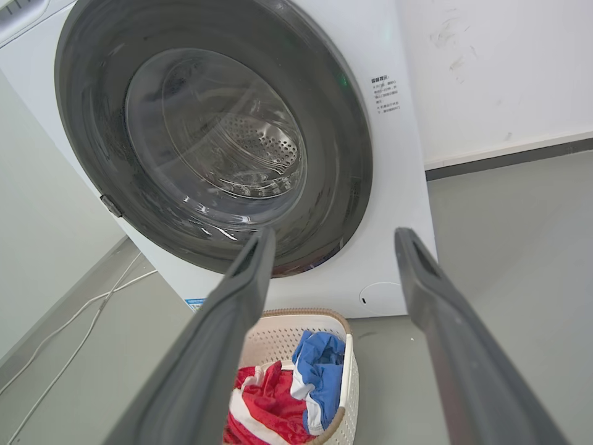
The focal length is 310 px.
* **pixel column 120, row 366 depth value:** 913 mm
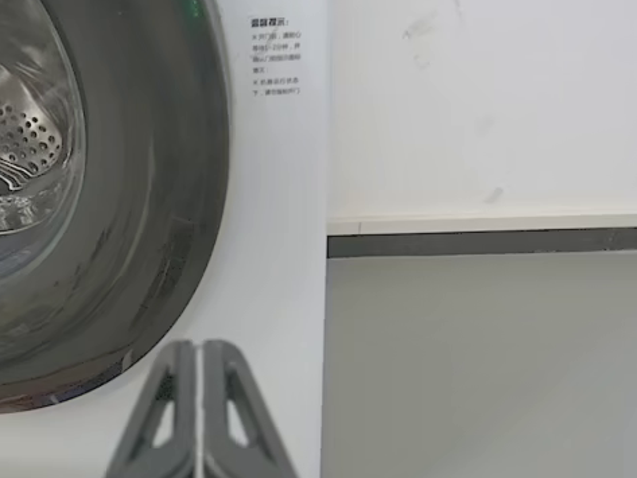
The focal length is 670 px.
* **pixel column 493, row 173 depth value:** 1130 mm
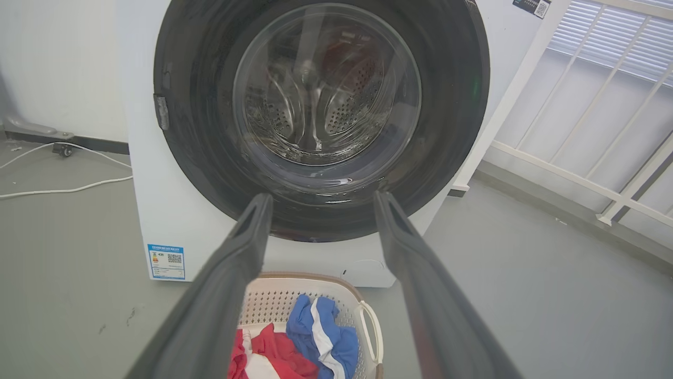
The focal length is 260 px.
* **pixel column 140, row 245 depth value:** 676 mm
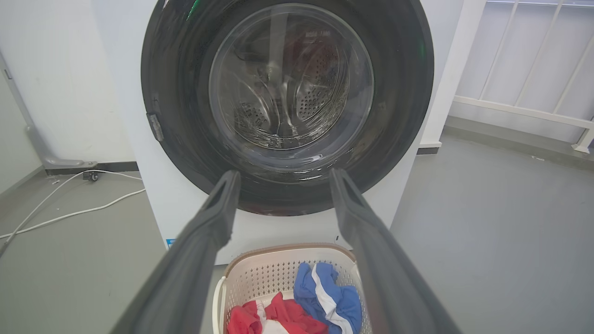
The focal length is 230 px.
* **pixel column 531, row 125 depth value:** 1420 mm
